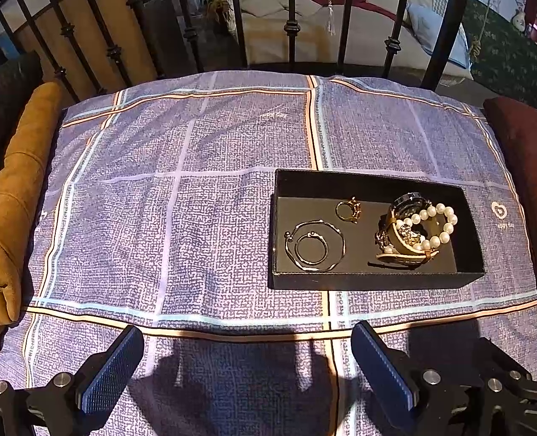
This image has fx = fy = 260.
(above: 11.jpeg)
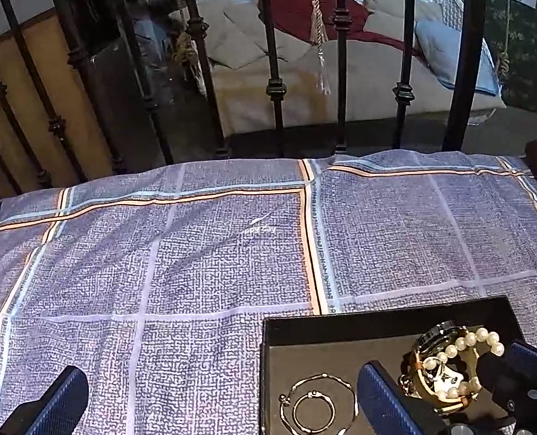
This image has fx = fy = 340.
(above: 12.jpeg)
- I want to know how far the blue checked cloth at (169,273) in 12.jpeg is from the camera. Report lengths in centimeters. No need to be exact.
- 29 centimetres
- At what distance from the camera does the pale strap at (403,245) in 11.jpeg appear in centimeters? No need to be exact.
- 20 centimetres
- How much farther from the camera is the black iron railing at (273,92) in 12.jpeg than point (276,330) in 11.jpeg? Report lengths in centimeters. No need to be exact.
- 36 centimetres
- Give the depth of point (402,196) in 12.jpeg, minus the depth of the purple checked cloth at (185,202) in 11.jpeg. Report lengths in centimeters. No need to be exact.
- 10 centimetres
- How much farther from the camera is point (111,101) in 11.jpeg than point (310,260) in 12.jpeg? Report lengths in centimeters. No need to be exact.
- 5 centimetres
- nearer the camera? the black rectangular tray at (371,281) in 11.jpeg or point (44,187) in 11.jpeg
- the black rectangular tray at (371,281) in 11.jpeg
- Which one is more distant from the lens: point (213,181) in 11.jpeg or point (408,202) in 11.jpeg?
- point (213,181) in 11.jpeg
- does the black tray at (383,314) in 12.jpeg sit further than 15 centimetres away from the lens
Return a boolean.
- true
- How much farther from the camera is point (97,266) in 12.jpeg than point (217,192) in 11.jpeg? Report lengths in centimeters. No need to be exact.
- 4 centimetres
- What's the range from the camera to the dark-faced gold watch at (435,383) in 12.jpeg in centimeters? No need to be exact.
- 19 centimetres
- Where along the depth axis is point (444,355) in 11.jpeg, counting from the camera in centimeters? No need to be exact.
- 17 centimetres
